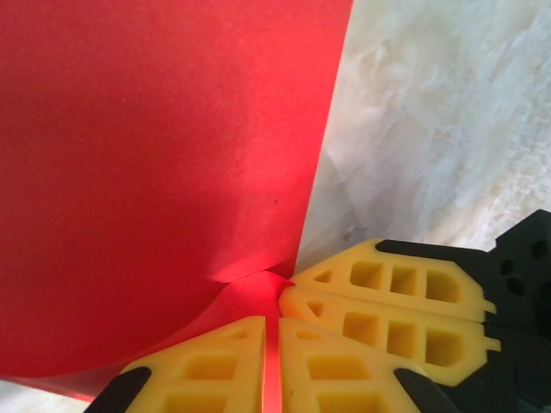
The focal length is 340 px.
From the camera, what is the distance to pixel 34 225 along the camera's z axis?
6.8cm

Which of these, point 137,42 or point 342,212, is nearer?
point 137,42

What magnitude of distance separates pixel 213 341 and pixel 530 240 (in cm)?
10.0

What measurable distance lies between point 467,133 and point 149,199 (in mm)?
179

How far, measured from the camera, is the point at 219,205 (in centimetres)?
9.6

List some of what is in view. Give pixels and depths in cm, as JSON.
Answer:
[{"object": "paper", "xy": [156, 172], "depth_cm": 8.1}]

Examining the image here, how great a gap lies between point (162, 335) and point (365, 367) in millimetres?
61

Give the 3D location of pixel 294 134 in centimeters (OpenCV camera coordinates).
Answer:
(0.7, -2.3, 10.5)

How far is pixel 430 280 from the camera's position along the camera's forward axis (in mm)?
103

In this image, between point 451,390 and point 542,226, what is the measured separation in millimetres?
60

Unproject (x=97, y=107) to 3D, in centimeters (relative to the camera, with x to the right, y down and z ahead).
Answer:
(-3.5, -2.0, 6.8)

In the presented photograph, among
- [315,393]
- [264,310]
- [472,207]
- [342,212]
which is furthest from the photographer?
[472,207]

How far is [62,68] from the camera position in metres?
0.062

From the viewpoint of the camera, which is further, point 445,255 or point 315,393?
point 445,255

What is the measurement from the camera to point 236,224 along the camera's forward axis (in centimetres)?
10.2

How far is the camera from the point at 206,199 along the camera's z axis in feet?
0.302

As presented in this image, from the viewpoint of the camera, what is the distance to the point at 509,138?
233mm

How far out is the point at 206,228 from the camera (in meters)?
0.096
